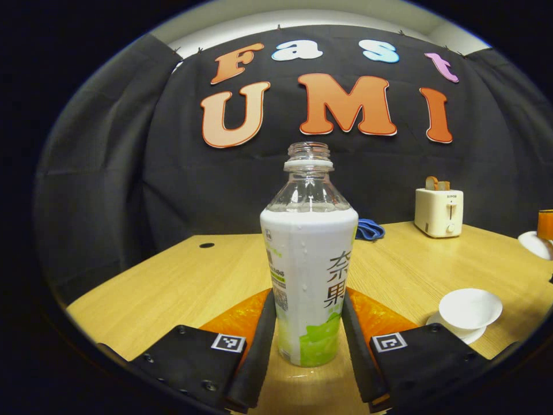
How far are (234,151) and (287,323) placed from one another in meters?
0.66

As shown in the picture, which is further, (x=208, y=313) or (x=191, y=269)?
(x=191, y=269)

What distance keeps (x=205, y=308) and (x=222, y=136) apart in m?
0.65

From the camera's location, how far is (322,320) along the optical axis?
0.09 m

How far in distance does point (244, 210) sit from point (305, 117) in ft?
1.46

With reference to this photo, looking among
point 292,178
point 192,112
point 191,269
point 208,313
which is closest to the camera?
point 292,178

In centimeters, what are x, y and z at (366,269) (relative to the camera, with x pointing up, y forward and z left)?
(-14.5, 32.3, -17.8)

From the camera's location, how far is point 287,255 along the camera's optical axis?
9.0cm

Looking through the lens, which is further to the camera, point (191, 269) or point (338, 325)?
point (191, 269)

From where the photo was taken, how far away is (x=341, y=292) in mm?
97

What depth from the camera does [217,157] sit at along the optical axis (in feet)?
2.18

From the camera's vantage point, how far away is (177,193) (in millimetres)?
710

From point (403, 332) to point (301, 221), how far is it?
82 millimetres

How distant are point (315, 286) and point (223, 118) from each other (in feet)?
2.50

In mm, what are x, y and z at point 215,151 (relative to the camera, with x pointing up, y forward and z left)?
(242, 663, 246)

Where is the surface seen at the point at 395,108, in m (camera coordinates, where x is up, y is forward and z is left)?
(0.451, 0.510, -0.442)

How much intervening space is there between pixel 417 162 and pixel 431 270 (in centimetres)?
50.5

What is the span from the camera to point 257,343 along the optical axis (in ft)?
0.22

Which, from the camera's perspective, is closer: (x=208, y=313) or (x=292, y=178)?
(x=292, y=178)

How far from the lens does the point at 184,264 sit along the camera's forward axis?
1.410 feet

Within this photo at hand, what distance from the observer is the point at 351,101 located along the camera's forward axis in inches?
21.06

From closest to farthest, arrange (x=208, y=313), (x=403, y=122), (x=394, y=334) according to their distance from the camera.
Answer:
1. (x=394, y=334)
2. (x=208, y=313)
3. (x=403, y=122)

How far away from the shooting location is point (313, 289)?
89 mm
